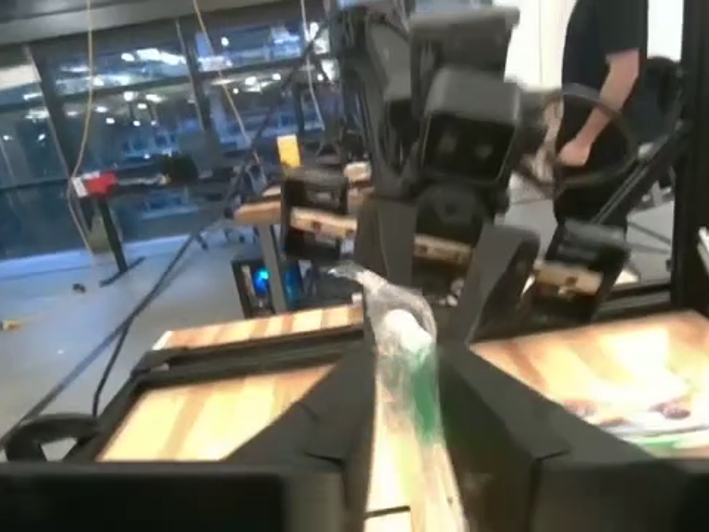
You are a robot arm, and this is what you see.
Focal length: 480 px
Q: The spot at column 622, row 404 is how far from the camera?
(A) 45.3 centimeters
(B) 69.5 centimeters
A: (A) 45.3 centimeters
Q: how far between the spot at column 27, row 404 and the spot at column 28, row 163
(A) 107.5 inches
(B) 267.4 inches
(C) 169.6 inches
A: (A) 107.5 inches
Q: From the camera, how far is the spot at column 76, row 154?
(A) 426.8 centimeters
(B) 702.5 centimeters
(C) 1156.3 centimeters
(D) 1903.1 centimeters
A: (A) 426.8 centimeters
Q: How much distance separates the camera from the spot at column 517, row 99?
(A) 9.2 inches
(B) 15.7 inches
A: (A) 9.2 inches
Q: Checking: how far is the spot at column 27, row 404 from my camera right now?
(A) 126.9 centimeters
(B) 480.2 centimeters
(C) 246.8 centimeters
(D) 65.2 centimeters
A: (C) 246.8 centimeters
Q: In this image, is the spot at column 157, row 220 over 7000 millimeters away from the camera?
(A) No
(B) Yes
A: (A) No
